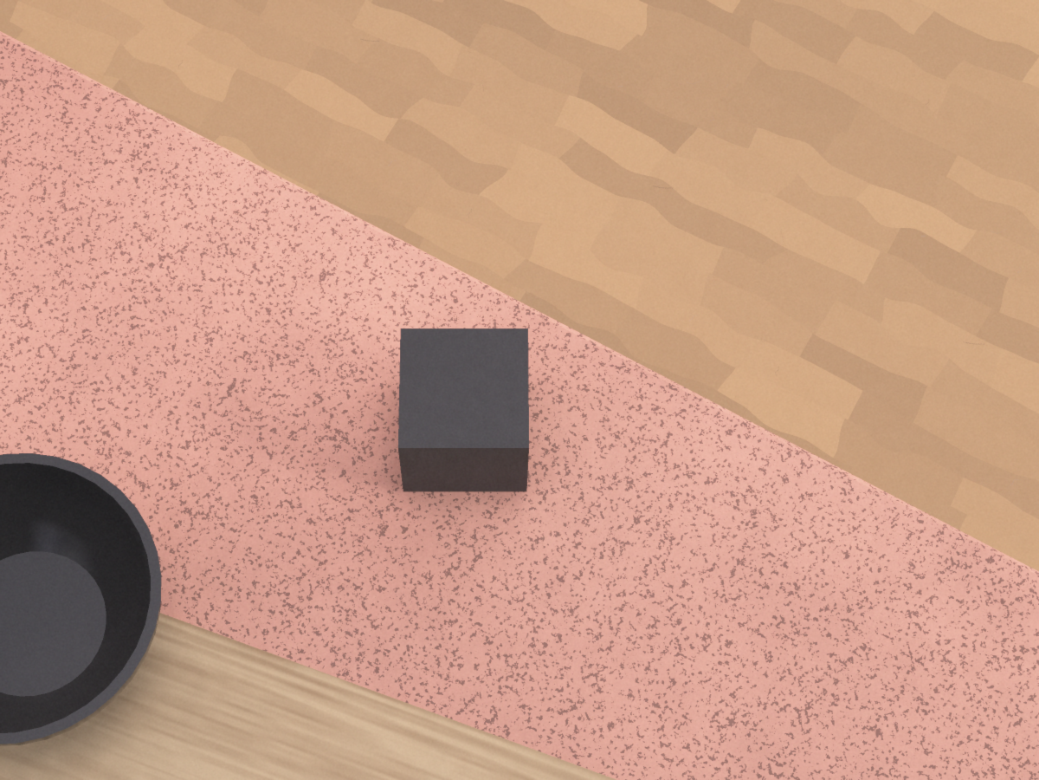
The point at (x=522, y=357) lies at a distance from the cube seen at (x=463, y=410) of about 2.4 centimeters.
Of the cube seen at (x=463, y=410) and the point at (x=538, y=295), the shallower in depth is the cube seen at (x=463, y=410).
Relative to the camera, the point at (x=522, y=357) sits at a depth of 59.3 centimeters.
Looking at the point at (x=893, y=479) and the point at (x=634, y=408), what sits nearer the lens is the point at (x=634, y=408).
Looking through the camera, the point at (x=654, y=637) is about 60.0 centimeters away.
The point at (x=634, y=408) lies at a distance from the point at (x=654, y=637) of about 7.3 centimeters.
